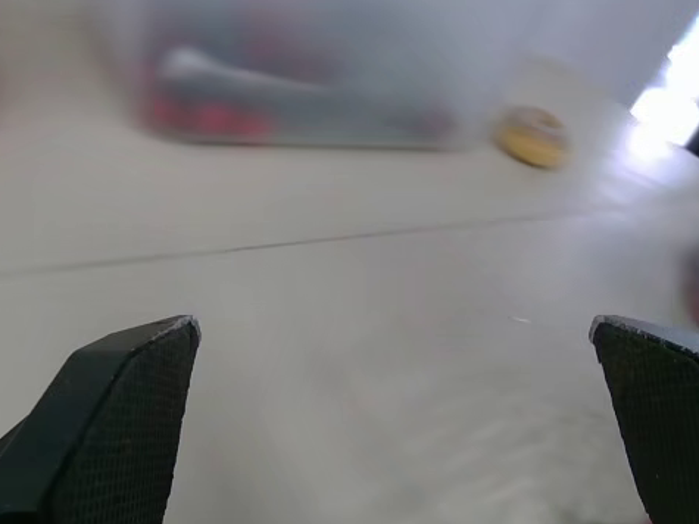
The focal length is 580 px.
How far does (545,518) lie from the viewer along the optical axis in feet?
0.839

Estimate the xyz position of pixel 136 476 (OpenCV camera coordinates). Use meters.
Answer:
(-0.027, 0.027, 0.070)

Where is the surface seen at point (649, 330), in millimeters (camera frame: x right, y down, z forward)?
(44, 10, 85)

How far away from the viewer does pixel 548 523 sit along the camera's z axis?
0.254 metres

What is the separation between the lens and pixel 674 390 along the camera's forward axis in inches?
3.00

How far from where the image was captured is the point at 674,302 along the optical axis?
46.3 centimetres

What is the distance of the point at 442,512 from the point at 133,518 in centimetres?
19.9

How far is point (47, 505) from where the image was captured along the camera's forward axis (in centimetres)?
5.3

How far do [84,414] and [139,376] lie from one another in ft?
0.038

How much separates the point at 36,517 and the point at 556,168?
610 mm

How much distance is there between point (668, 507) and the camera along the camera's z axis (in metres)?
0.076

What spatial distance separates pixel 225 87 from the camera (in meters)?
0.387

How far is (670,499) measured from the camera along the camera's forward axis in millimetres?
75

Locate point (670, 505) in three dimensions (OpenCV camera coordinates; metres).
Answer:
(0.043, 0.033, 0.075)

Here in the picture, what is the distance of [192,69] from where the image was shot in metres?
0.370
